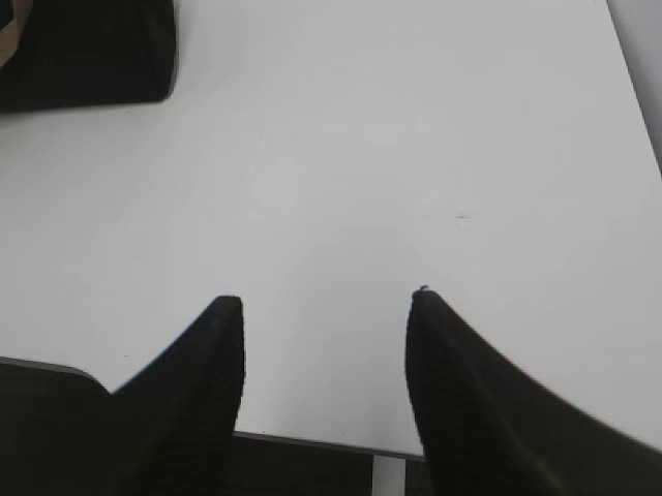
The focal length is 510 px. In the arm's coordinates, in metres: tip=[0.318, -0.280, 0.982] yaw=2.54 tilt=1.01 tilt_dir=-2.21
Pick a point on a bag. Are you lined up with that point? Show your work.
Bag: pixel (86, 52)
Spot straight below the gripper: (297, 472)
Error right in the image ≈ -0.169 m
Error up in the image ≈ 0.283 m
Image right, in the arm's axes = (cos(yaw), sin(yaw)) = (cos(2.54), sin(2.54)) = (-0.824, 0.566)
Image up, in the arm's axes = (-sin(yaw), cos(yaw)) = (-0.566, -0.824)
Move = error right × image right + error up × image up = -0.169 × (-0.824, 0.566) + 0.283 × (-0.566, -0.824) = (-0.021, -0.329) m
Goal = tip + move = (0.318, -0.280) + (-0.021, -0.329) = (0.297, -0.609) m
Length of the move = √((-0.021)² + (-0.329)²) = 0.330 m
Lined up (within 0.02 m)? 0.330 ≥ 0.02, so no
